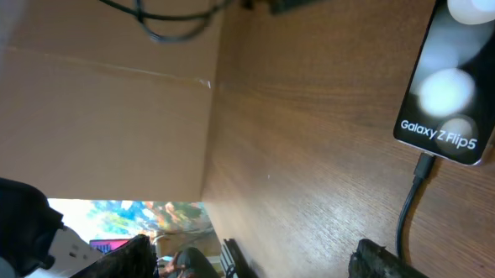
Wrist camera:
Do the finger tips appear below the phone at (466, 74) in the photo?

yes

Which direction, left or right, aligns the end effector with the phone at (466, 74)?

right

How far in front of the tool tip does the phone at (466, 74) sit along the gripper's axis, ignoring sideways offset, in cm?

11.8 centimeters

